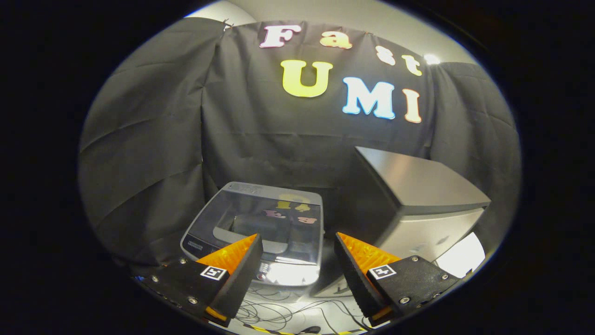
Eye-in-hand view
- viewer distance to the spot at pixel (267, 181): 943 mm.
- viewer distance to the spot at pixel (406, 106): 763 mm.
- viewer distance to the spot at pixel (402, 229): 213 mm.
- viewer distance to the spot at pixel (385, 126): 837 mm.
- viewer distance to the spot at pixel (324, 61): 700 mm.
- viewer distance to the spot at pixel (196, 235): 329 mm.
